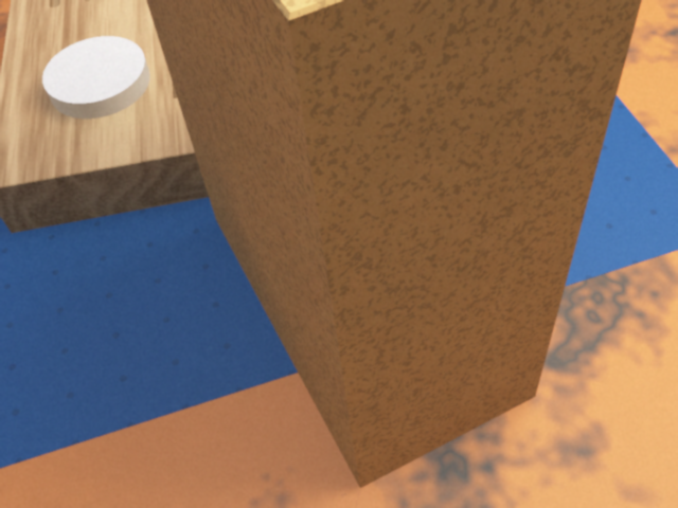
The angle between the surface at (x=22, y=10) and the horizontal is 0°.
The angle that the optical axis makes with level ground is 53°.
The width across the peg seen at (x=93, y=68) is 2 inches.
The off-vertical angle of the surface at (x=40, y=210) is 0°.
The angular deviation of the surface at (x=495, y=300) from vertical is 0°.
